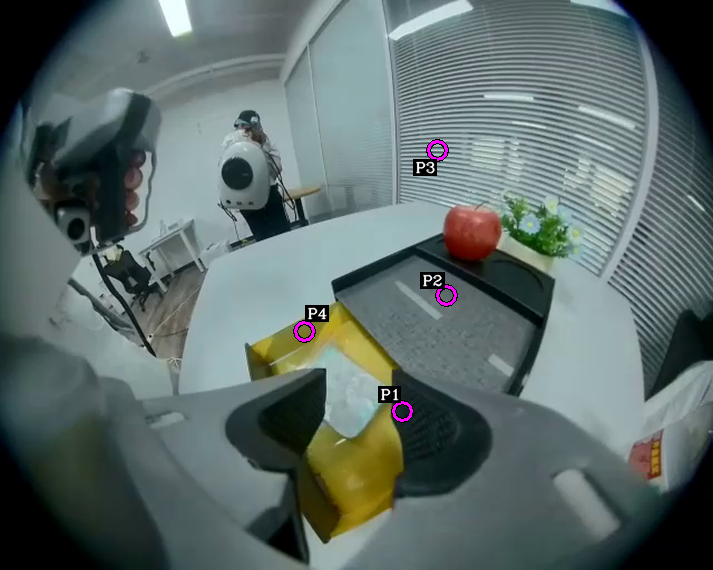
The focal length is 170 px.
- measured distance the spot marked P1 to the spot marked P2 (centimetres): 14.3
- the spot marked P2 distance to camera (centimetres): 18.8
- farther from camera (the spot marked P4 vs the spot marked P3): spot marked P3
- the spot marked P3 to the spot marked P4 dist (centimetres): 97.5
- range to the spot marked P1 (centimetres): 8.8
